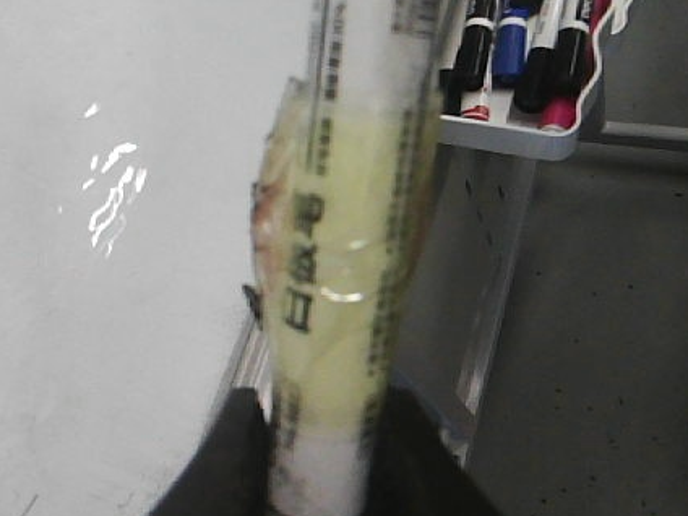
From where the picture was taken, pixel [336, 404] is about 10.5 centimetres away.
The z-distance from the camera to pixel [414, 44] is 9.5 centimetres.
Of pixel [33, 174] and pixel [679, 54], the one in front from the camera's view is pixel [33, 174].
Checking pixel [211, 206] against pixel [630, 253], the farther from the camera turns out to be pixel [630, 253].
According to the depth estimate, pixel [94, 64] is 20.6 centimetres from the camera.
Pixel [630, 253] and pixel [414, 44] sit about 106.6 centimetres from each other.
